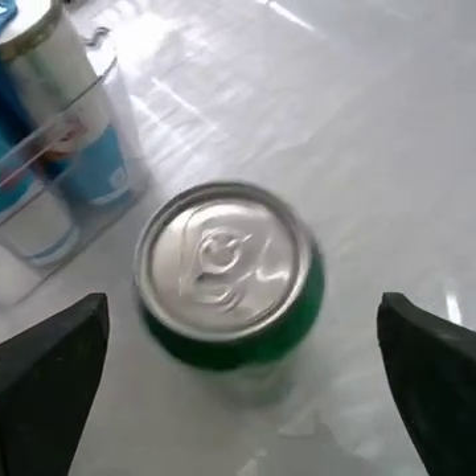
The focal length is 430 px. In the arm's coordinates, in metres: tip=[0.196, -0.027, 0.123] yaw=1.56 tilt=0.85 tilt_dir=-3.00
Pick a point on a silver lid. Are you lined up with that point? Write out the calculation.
Silver lid: at (224, 245)
Spot straight below the gripper: (253, 345)
Gap right in the image: about -0.008 m
Gap up in the image: about 0.033 m
Image right, in the arm's axes = (cos(yaw), sin(yaw)) = (cos(1.56), sin(1.56)) = (0.011, 1.000)
Image up, in the arm's axes = (-sin(yaw), cos(yaw)) = (-1.000, 0.011)
Move = gap right * image right + gap up * image up = -0.008 * (0.011, 1.000) + 0.033 * (-1.000, 0.011) = (-0.033, -0.008) m
Goal = tip + move = (0.196, -0.027) + (-0.033, -0.008) = (0.163, -0.035) m
Distance to move = sqrt((-0.033)^2 + (-0.008)^2) = 0.034 m
Lined up (within 0.02 m)? 0.034 >= 0.02, so no
